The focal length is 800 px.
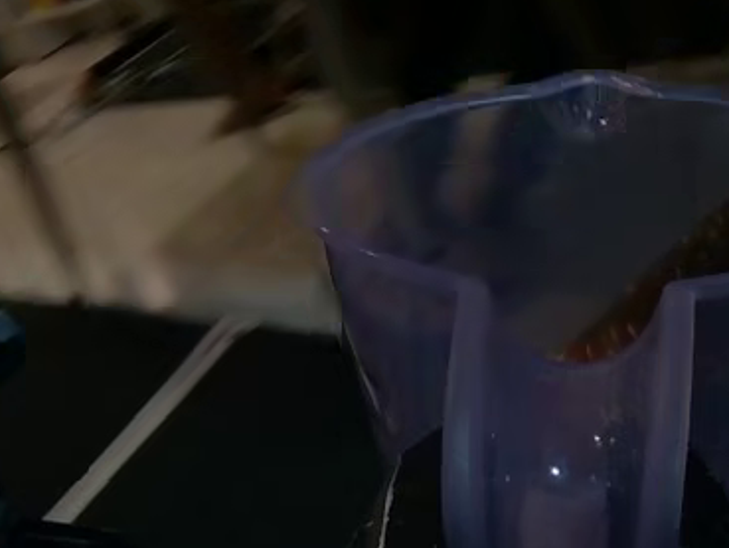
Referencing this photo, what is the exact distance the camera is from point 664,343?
0.272ft

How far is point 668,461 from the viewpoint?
7.3 cm

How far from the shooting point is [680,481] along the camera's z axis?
0.237 feet

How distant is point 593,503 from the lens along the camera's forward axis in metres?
0.079

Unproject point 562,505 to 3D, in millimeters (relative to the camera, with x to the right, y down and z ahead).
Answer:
(21, 24, 80)

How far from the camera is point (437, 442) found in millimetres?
80

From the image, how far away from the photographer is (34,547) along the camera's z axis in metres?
0.412

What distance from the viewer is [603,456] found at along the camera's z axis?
8.0 cm

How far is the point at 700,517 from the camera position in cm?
7.0

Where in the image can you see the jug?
(597, 323)
